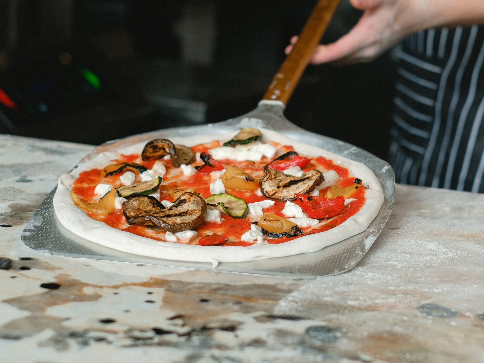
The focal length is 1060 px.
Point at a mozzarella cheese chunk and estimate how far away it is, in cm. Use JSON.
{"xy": [244, 152], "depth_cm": 113.3}
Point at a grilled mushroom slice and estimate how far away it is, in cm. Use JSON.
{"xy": [169, 216], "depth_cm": 97.0}
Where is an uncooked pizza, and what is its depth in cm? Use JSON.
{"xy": [218, 198], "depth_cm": 101.9}
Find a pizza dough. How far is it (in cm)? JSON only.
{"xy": [213, 251], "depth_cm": 92.9}
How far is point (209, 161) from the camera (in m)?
1.11
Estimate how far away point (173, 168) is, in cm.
111.9
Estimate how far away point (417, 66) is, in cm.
160.8
